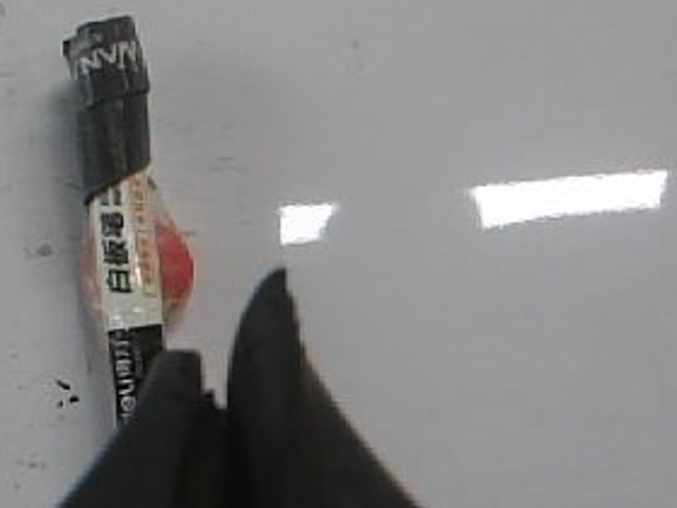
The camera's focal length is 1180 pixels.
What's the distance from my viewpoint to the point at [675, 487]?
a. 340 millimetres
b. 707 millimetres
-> a
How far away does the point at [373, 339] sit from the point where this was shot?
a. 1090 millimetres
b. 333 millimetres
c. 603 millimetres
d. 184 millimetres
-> b
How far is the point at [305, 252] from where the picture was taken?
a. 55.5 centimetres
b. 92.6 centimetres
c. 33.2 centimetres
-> c
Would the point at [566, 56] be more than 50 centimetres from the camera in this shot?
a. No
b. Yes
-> a
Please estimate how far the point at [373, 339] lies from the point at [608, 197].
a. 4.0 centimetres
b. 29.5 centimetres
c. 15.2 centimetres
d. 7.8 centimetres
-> d
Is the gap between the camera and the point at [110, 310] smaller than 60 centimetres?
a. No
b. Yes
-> b
